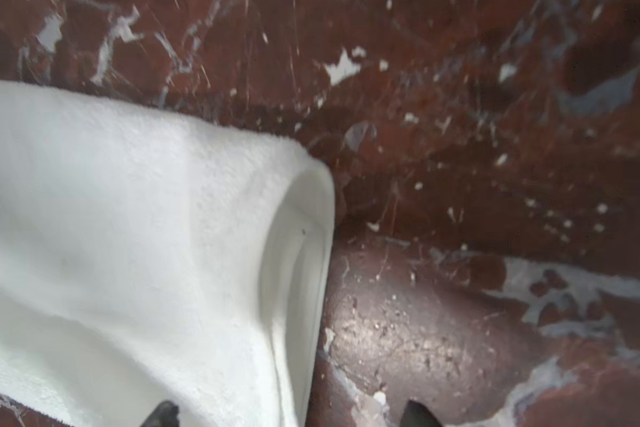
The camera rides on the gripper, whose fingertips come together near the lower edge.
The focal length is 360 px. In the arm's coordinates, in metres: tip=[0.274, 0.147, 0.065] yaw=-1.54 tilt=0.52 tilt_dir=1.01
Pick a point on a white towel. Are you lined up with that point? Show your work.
White towel: pixel (91, 246)
Going straight down, the gripper lands at: (343, 320)
Gap right in the picture ≈ -0.121 m
Gap up in the picture ≈ 0.020 m
Picture right, in the arm's axes = (cos(yaw), sin(yaw)) = (cos(-1.54), sin(-1.54)) = (0.031, -1.000)
Picture up, in the arm's axes = (-sin(yaw), cos(yaw)) = (1.000, 0.031)
Move = gap right * picture right + gap up * picture up = -0.121 * (0.031, -1.000) + 0.020 * (1.000, 0.031) = (0.016, 0.122) m
New position = tip + move = (0.274, 0.147) + (0.016, 0.122) = (0.290, 0.269) m
Distance to move = sqrt(0.016^2 + 0.122^2) = 0.123 m
Lined up (within 0.02 m)? 0.123 >= 0.02, so no
